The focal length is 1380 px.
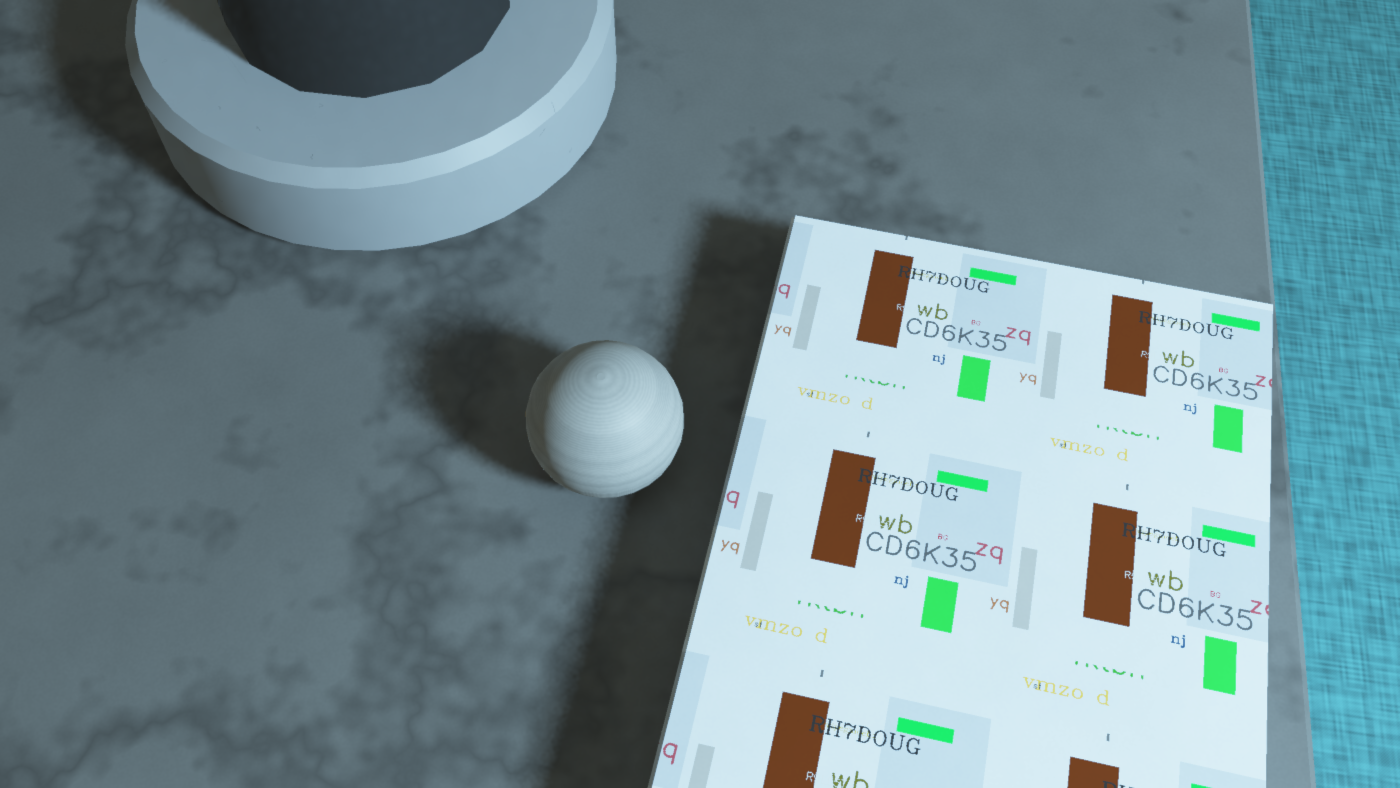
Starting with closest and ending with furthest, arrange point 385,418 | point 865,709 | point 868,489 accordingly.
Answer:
point 865,709 → point 868,489 → point 385,418

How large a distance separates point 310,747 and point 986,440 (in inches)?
7.03

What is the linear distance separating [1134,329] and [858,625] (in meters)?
0.114

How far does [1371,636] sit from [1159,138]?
0.826 metres

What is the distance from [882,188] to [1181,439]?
121mm

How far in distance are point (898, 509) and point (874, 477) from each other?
0.010 m

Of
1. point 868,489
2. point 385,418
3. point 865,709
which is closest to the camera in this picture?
point 865,709

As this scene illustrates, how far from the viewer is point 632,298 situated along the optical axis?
393 millimetres

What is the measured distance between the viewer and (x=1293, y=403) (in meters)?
1.216

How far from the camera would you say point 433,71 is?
15.22 inches

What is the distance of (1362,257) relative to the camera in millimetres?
1303

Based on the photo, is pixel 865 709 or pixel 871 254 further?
pixel 871 254

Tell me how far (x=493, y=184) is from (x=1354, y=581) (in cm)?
96.8

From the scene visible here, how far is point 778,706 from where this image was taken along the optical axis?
0.307m

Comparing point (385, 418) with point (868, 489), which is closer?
point (868, 489)

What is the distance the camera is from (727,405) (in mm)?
375

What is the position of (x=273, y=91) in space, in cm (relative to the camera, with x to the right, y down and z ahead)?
(-11.9, -8.5, 38.7)

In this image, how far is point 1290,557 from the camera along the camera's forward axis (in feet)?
1.156

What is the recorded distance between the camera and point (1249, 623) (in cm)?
31.8

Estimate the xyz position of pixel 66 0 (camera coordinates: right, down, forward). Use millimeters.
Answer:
(-209, -130, 455)

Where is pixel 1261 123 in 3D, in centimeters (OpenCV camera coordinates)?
(56.6, -27.3, 139.1)

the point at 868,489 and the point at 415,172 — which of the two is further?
the point at 415,172

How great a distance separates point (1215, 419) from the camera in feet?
1.140
